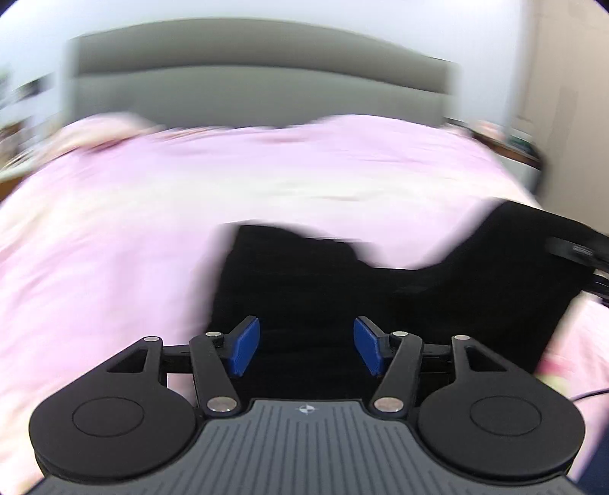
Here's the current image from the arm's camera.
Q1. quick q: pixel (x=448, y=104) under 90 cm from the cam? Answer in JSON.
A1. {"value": false}

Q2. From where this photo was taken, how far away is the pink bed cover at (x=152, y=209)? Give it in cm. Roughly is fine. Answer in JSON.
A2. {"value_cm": 41}

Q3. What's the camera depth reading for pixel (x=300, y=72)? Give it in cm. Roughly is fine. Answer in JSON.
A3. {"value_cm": 97}

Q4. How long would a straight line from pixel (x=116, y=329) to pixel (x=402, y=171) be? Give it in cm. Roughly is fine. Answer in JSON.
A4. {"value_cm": 73}

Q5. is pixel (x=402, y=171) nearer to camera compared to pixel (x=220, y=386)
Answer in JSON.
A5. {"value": false}

